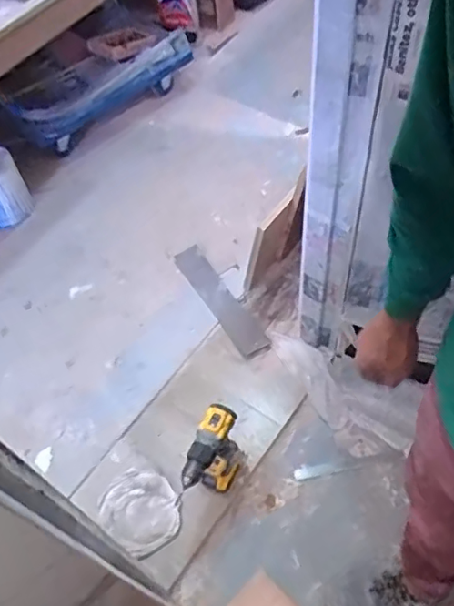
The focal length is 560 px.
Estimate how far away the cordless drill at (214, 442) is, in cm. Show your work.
Edges: (229, 407), (207, 487)
Physical size ≈ 18.4 cm
Size in pixels = √((229 - 207)² + (487 - 407)²) = 83 px
Depth = focal length · physical size / size in pixels = 560 · 18.4 / 83 = 124.1 cm
